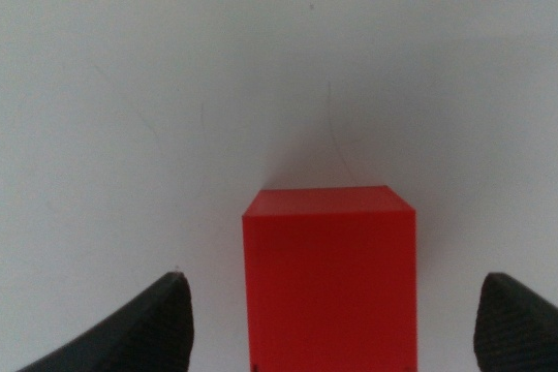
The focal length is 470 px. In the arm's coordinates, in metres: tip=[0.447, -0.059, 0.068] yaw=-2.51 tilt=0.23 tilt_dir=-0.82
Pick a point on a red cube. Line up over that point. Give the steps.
Red cube: at (331, 270)
Spot straight below the gripper: (333, 287)
Error right in the image: about -0.001 m
Error up in the image: about 0.005 m
Image right, in the arm's axes = (cos(yaw), sin(yaw)) = (cos(-2.51), sin(-2.51)) = (-0.807, -0.590)
Image up, in the arm's axes = (-sin(yaw), cos(yaw)) = (0.590, -0.807)
Move = error right * image right + error up * image up = -0.001 * (-0.807, -0.590) + 0.005 * (0.590, -0.807) = (0.004, -0.003) m
Target = tip + move = (0.447, -0.059) + (0.004, -0.003) = (0.451, -0.062) m
Distance to move = sqrt(0.004^2 + (-0.003)^2) = 0.005 m
Lined up already (within 0.02 m)? 0.005 < 0.02, so yes
